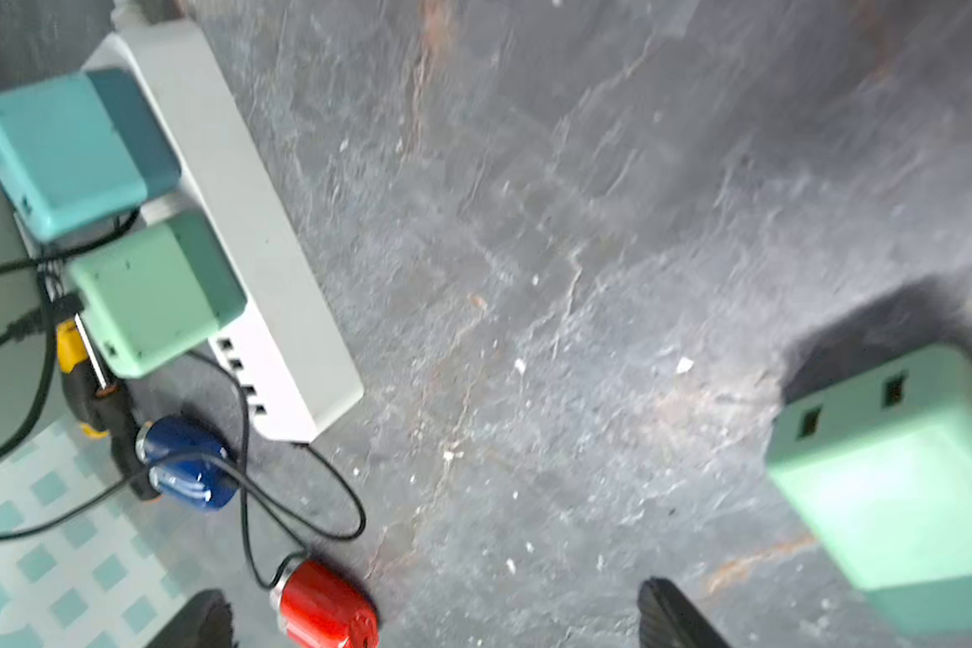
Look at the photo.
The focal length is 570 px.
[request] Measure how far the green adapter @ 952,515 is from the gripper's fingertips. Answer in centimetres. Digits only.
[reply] 10.5
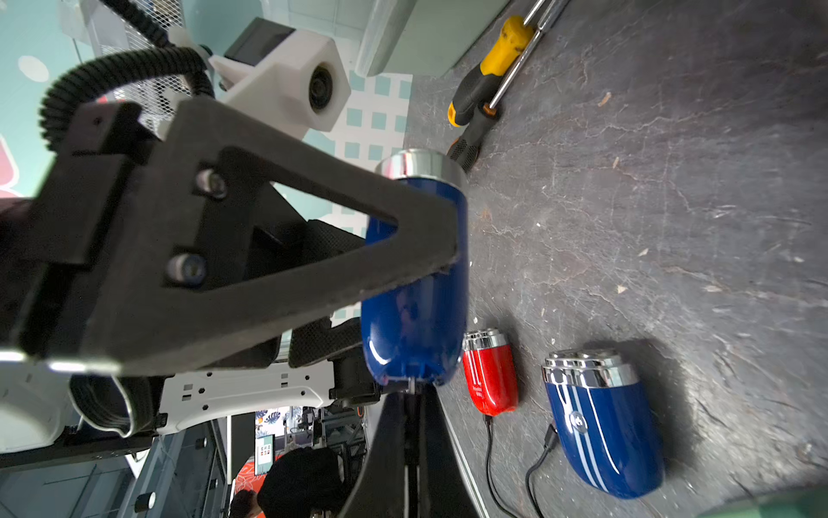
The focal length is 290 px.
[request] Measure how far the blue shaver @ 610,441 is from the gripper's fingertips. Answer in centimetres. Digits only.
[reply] 13.3
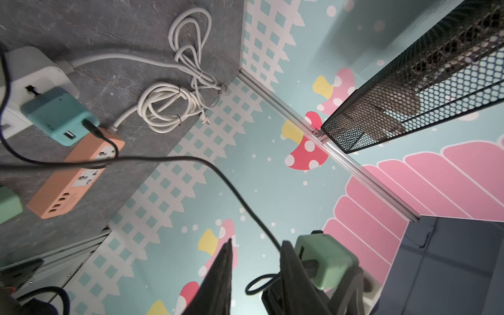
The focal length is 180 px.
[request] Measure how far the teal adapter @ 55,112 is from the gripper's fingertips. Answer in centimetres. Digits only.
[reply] 22.9
